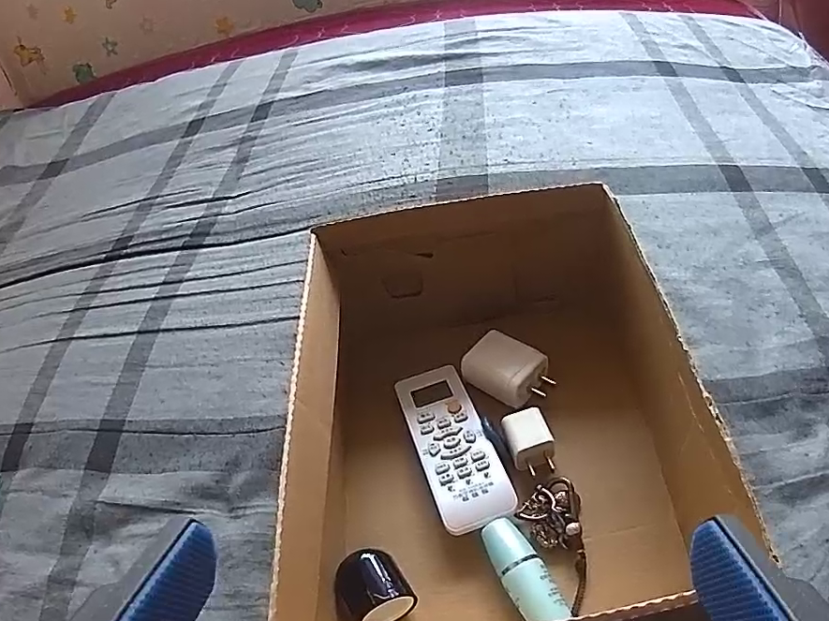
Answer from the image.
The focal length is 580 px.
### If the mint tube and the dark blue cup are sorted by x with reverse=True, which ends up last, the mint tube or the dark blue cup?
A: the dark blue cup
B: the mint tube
A

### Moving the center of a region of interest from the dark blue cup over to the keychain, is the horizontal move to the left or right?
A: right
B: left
A

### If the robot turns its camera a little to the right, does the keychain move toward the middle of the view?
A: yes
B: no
A

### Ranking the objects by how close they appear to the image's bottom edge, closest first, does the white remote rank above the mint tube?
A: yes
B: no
B

